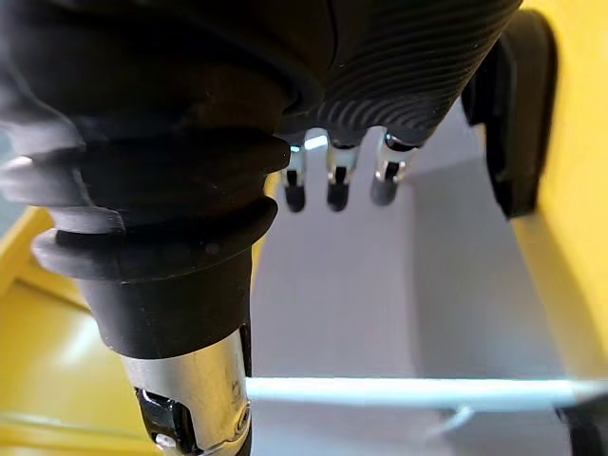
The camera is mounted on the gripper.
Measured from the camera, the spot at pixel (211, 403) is 9.1 cm away.
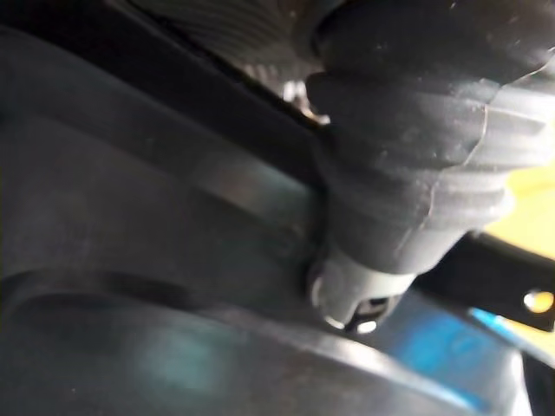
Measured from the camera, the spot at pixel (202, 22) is 9.9 cm away.
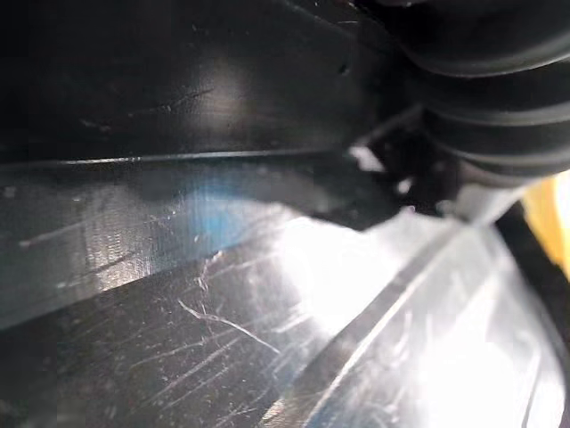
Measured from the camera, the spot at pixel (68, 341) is 8.3 cm away.
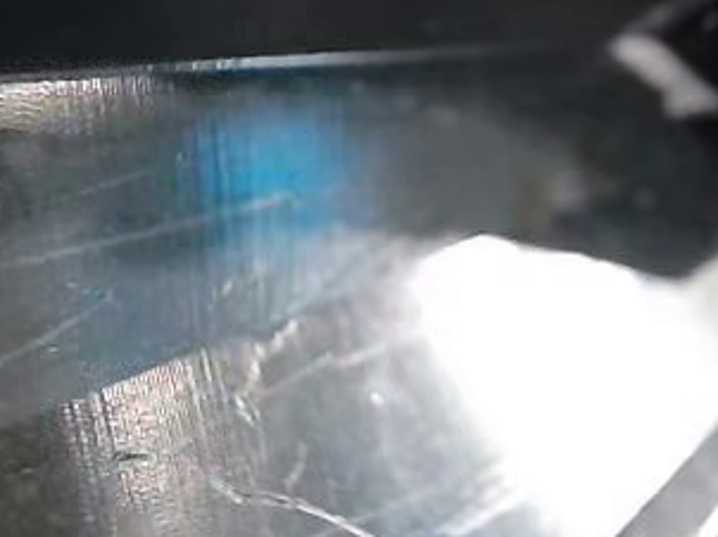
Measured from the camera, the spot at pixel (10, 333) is 10.2 cm away.
